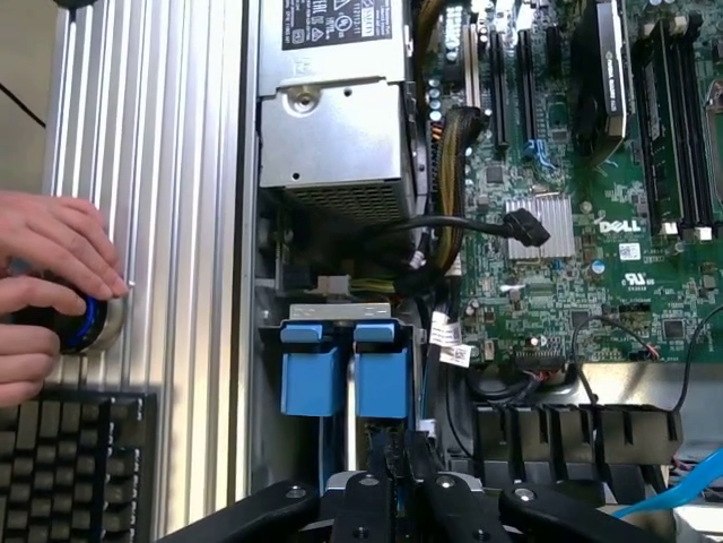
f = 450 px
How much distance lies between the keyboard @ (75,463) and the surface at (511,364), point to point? 33.4 cm
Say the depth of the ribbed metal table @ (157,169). 40.2 cm
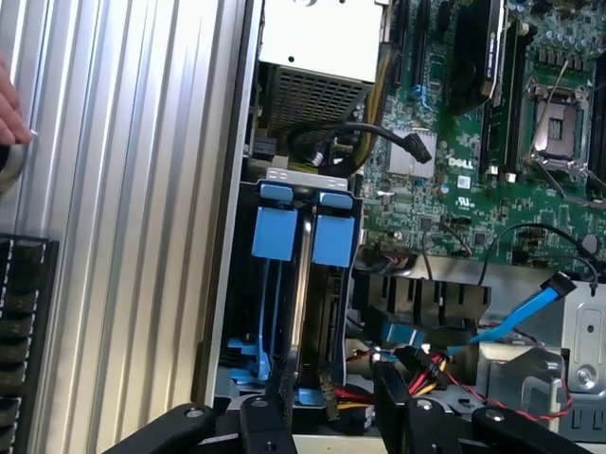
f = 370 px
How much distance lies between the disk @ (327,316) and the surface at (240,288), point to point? 5.9 cm
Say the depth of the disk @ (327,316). 20.4 cm
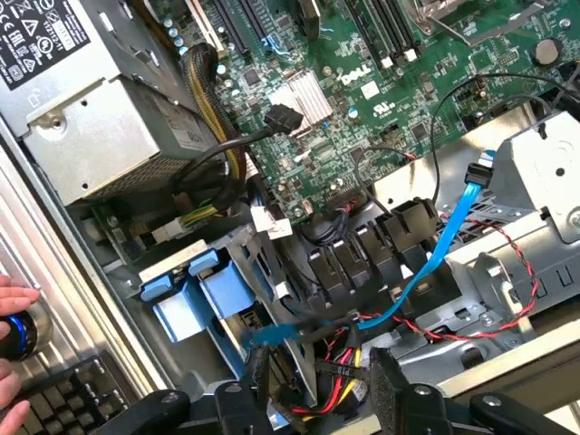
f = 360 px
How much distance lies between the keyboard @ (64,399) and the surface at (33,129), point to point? 29.9 cm
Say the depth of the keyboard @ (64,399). 35.7 cm
